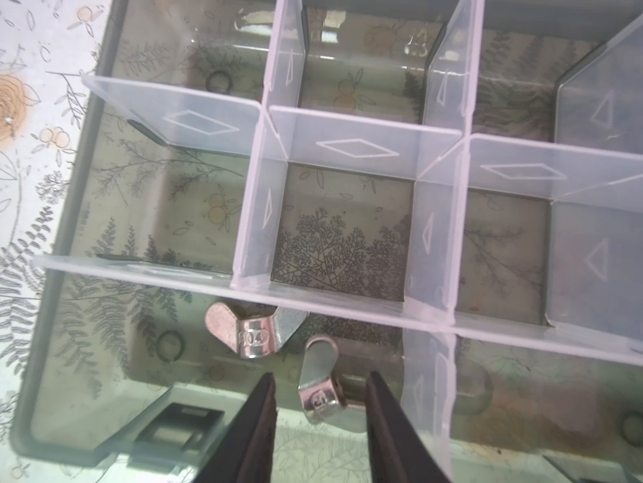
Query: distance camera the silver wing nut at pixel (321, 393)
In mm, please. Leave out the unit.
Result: 122
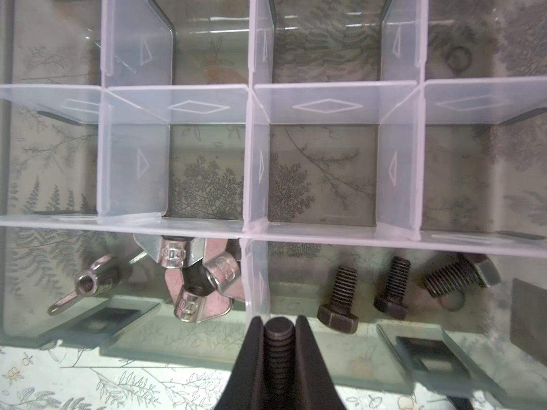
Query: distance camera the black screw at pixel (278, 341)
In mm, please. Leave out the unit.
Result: 79
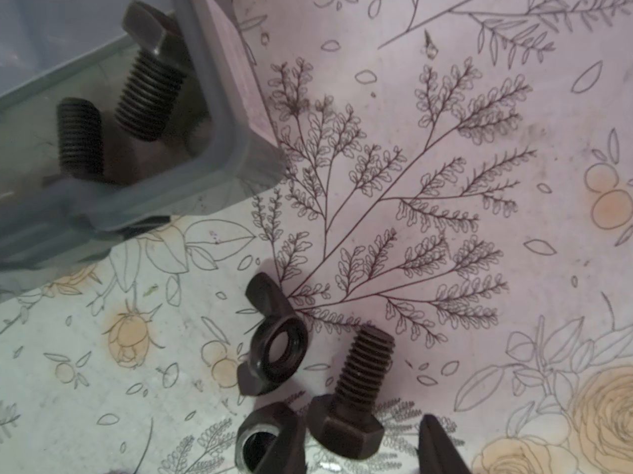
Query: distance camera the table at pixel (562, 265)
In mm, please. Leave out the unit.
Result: 98
